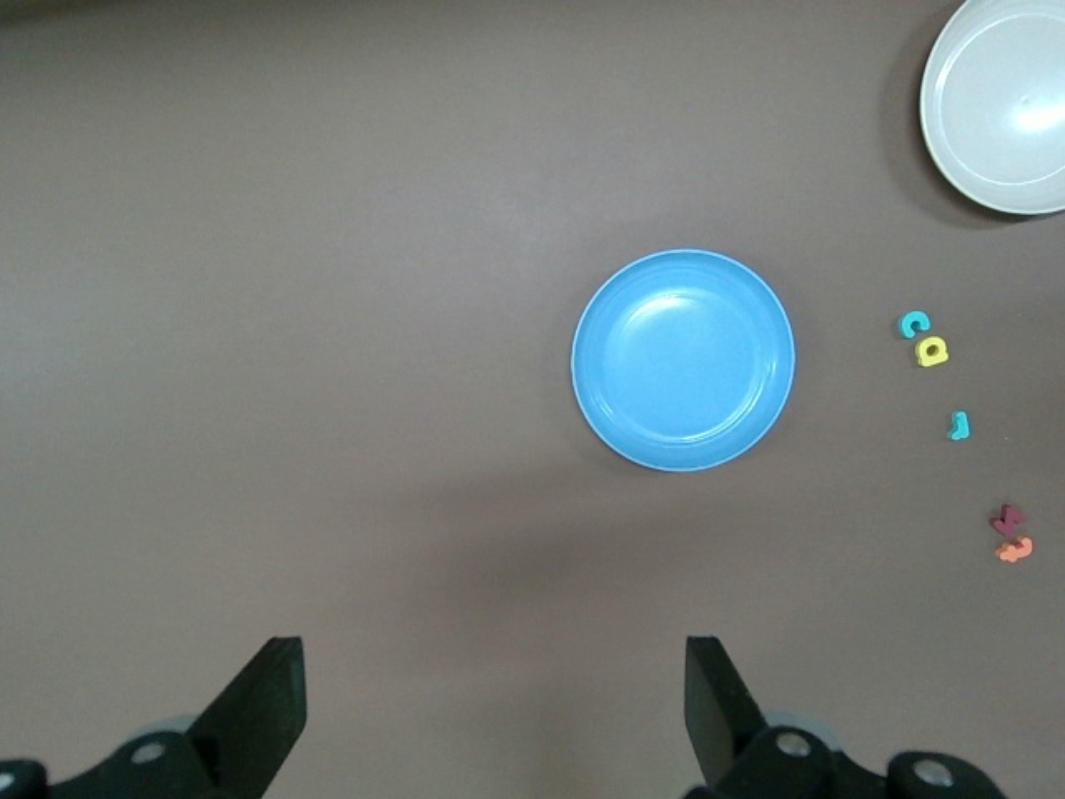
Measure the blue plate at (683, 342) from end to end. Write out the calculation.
Physical size: about 19.6 cm
Edge pixels: (573, 360), (794, 360)
Size in pixels = 794 - 573 = 221 px
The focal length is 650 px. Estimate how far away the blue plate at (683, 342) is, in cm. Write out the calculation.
Distance from the camera = focal length * physical size / size in pixels = 650 * 19.6 / 221 = 57.6 cm
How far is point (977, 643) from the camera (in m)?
0.620
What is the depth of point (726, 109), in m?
0.562
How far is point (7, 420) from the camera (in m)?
0.624
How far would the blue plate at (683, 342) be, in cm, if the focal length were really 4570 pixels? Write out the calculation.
Distance from the camera = focal length * physical size / size in pixels = 4570 * 19.6 / 221 = 405.3 cm
